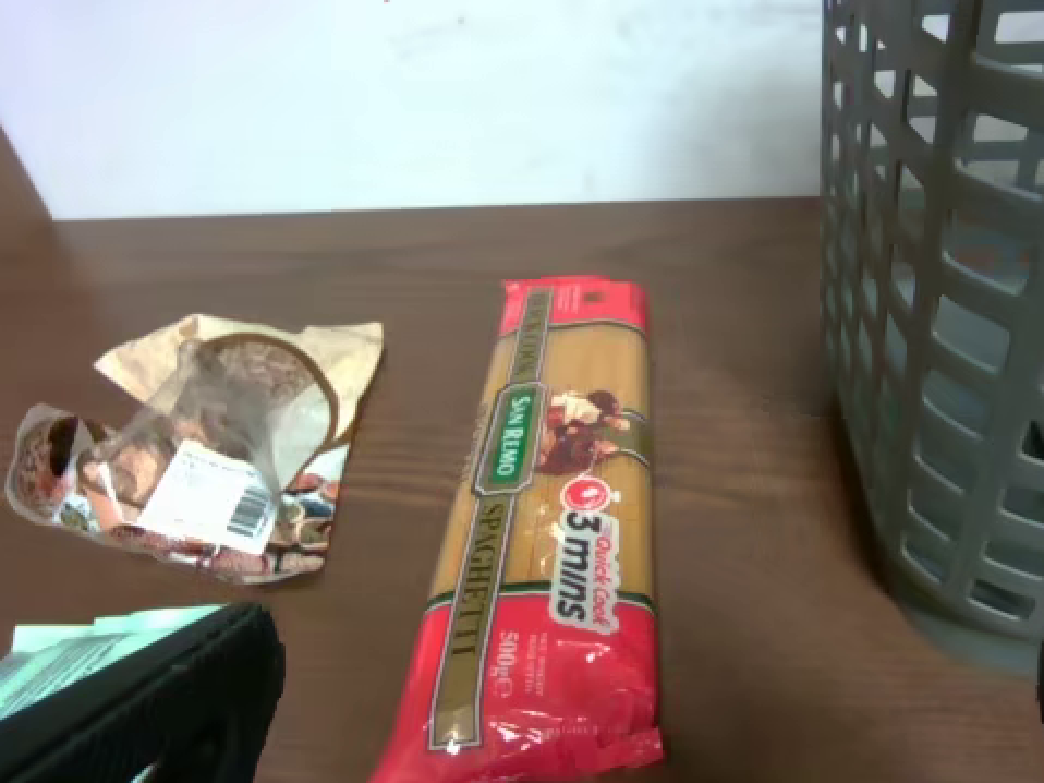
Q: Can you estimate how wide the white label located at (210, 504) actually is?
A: It's about 5.0 cm across.
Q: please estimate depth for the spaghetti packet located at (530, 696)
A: It's about 22.5 cm away.
